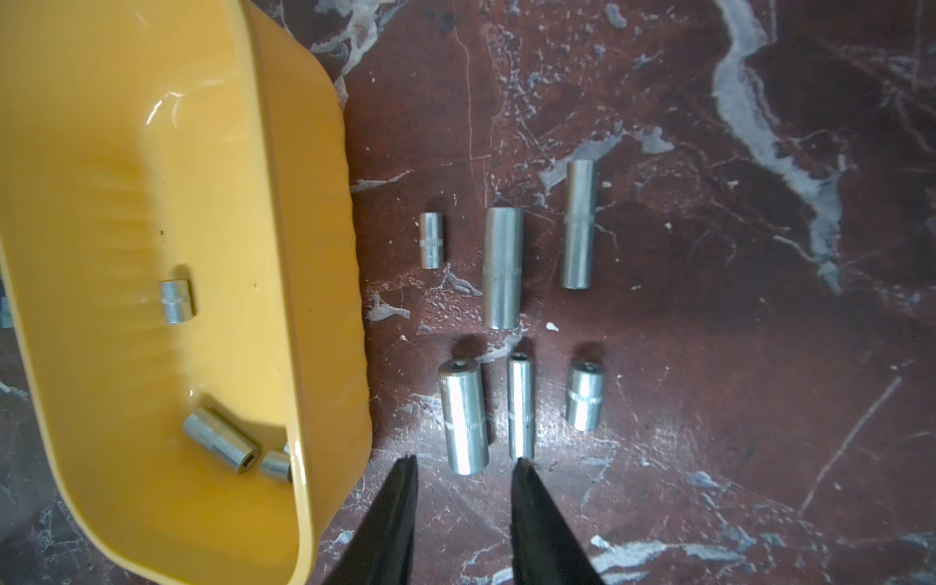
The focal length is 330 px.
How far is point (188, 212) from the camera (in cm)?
19.9
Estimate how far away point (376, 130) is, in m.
0.161
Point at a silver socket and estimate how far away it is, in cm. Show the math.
Pixel: (459, 372)
Edges: (443, 419), (485, 414)
Apparent size = √((485 - 443)² + (419 - 414)²) = 42 px
Physical size ≈ 1.9 cm
Depth = focal length × physical size / apparent size = 330 × 1.9 / 42 = 14.9 cm
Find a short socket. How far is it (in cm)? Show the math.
Pixel: (586, 376)
Edges: (567, 395), (602, 396)
Apparent size = √((602 - 567)² + (396 - 395)²) = 35 px
Physical size ≈ 1.4 cm
Depth = focal length × physical size / apparent size = 330 × 1.4 / 35 = 13.2 cm
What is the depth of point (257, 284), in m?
0.192
